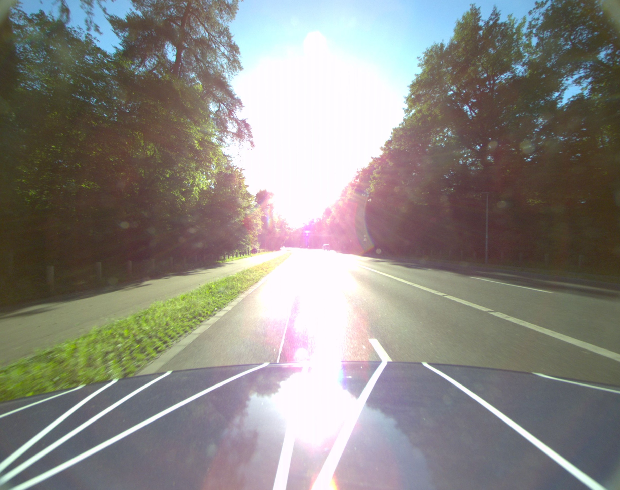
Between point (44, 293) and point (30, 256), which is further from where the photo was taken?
point (30, 256)

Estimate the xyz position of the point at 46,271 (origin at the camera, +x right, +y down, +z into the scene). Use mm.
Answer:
(-8473, 835, 7252)

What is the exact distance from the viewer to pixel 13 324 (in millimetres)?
4923

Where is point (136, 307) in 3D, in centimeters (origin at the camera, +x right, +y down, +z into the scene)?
(-491, 176, 637)

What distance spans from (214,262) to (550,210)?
31827 mm

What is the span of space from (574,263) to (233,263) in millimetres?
24311

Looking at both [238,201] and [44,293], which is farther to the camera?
[238,201]

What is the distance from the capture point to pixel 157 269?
13543mm

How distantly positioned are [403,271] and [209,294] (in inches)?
435

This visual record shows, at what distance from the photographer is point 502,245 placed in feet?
62.4

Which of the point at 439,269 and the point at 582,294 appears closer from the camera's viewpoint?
the point at 582,294

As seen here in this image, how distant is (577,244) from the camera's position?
13.2 meters

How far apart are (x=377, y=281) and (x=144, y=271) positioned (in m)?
12.7

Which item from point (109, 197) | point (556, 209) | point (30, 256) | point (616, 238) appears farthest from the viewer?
point (556, 209)

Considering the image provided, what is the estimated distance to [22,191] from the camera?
23.9 feet

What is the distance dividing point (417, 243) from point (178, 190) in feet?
95.0

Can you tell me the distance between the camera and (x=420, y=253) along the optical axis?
1283 inches

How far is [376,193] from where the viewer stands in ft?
102

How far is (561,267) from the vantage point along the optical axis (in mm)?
14615

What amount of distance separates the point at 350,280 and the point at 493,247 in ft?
56.2

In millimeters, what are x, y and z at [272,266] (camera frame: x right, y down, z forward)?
(-3052, 1711, 18591)

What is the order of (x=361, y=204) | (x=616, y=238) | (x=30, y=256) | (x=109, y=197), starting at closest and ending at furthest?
(x=30, y=256)
(x=109, y=197)
(x=616, y=238)
(x=361, y=204)

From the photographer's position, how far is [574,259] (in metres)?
13.5
